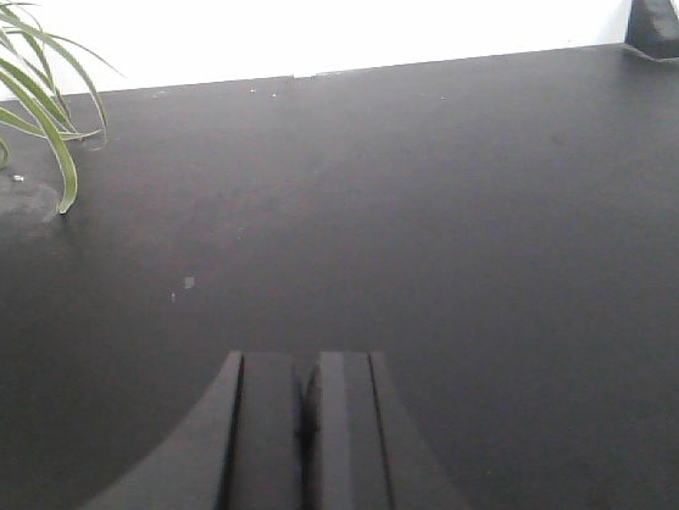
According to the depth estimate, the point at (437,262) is 411 millimetres from the camera.
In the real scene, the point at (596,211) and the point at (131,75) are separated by 633 millimetres, point to point.
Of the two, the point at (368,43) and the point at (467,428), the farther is the point at (368,43).
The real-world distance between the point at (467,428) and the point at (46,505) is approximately 192 millimetres.
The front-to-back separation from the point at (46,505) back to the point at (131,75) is 552 millimetres.
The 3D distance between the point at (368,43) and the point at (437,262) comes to 522 millimetres.
